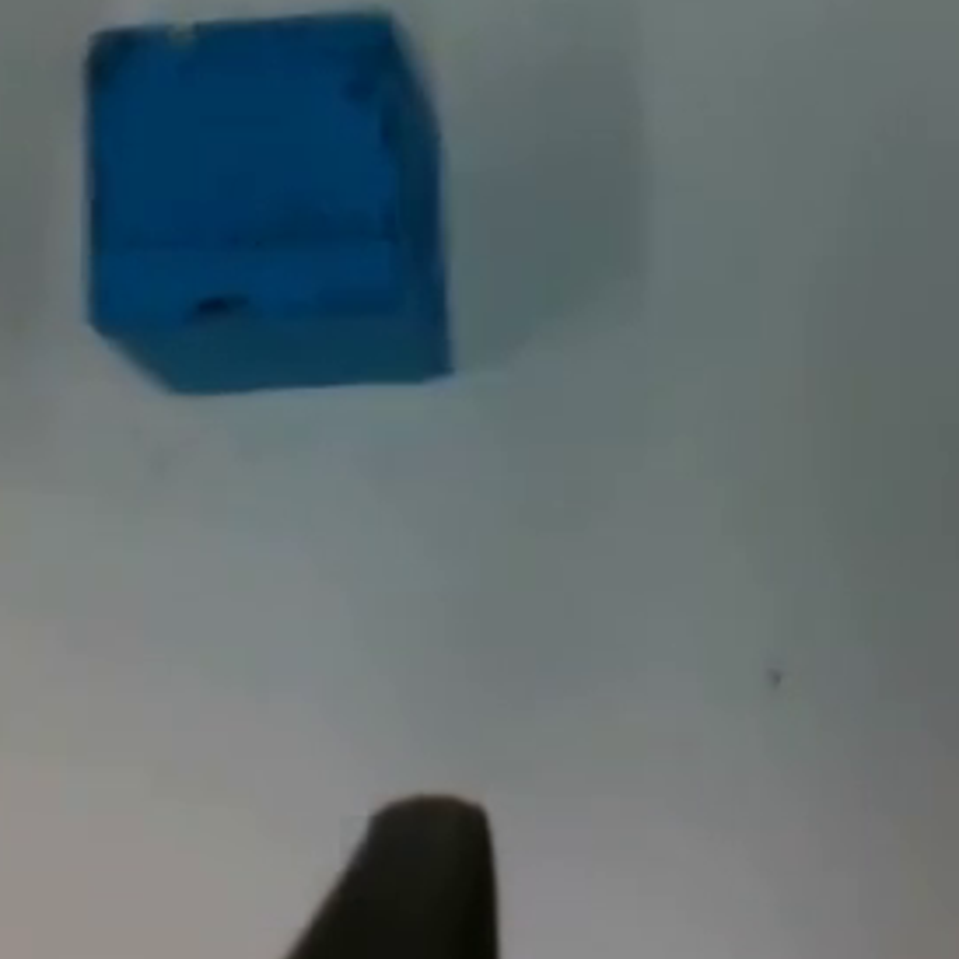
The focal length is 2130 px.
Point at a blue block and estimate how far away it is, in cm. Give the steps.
Pixel: (260, 152)
Edges: (253, 23), (272, 386)
Apparent size = √((272 − 253)² + (386 − 23)²) = 363 px
Physical size ≈ 6.1 cm
Distance = focal length × physical size ÷ apparent size = 2130 × 6.1 ÷ 363 = 35.8 cm
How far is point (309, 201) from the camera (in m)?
0.328
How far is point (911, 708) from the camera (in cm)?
34.9
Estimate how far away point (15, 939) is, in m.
0.350
